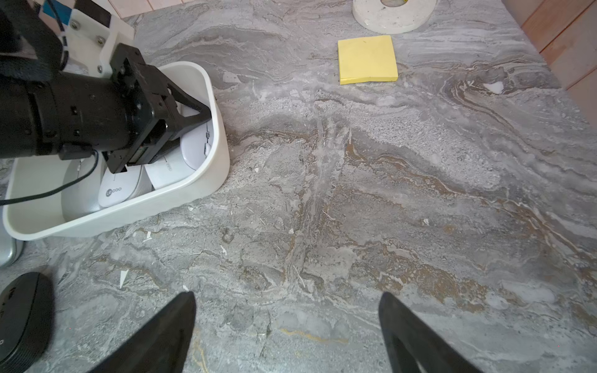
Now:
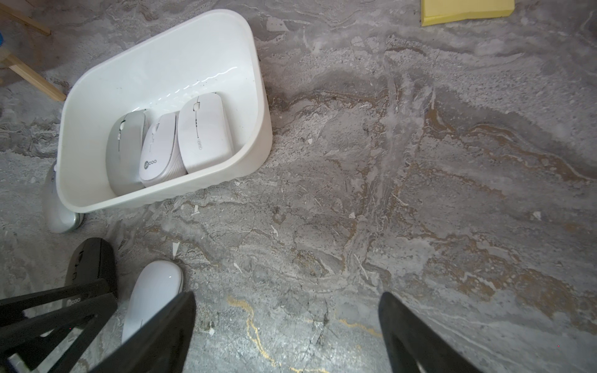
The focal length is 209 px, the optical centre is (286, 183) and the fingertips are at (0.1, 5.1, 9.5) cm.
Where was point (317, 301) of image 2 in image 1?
[261, 313]
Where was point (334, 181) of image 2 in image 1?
[276, 203]
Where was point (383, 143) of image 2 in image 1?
[315, 170]
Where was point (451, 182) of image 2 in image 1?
[366, 199]
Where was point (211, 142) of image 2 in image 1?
[176, 167]
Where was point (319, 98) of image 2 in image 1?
[264, 135]
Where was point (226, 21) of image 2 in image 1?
[188, 70]
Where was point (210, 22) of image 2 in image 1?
[175, 70]
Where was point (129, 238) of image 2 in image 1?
[73, 271]
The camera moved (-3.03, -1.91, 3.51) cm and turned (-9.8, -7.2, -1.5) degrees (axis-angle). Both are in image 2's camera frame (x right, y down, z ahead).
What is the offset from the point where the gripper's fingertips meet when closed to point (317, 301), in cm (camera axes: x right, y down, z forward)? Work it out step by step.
In image 1: (261, 313)
Lens distortion: small
Without the rotation = (261, 313) rotated by (9.8, 7.2, 1.5) degrees = (286, 267)
Parallax in y = 267 - 301 = -34 px
Pixels from centre = 267 - 183 = 84 px
Depth = (focal length * move down - pixels from centre * move ahead) / parallax = (209 * (-1.91) - 84 * 3.51) / (-34) = (-399.19 - 294.84) / (-34) = -694.03 / (-34) = 20.4 cm
Right of the camera: about 3.1 cm
Down from the camera: about 10.7 cm
From the fingertips = (right, down, depth) - fingertips = (3.1, 10.7, 20.4) - (0.1, 5.1, 9.5) = (3.0, 5.6, 10.9) cm
Between the fingers? no
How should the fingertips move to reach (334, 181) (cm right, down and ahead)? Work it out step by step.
In image 1: (276, 203)
Lens distortion: small
Without the rotation = (276, 203) rotated by (9.8, 7.2, 1.5) degrees = (302, 167)
Parallax in x = 302 - 334 = -32 px
Pixels from centre = 302 - 286 = 16 px
Depth = (focal length * move right - pixels from centre * move ahead) / parallax = (209 * (-3.03) - 16 * 3.51) / (-32) = (-633.27 - 56.16) / (-32) = -689.43 / (-32) = 21.5 cm
Right of the camera = (x - centre x) * depth / focal length = (334 - 286) * 21.5 / 209 = 4.9 cm
Down from the camera = (y - centre y) * depth / focal length = (181 - 183) * 21.5 / 209 = -0.2 cm
From the fingertips = (right, down, depth) - fingertips = (4.9, -0.2, 21.5) - (0.1, 5.1, 9.5) = (4.8, -5.3, 12.0) cm
Between the fingers? no
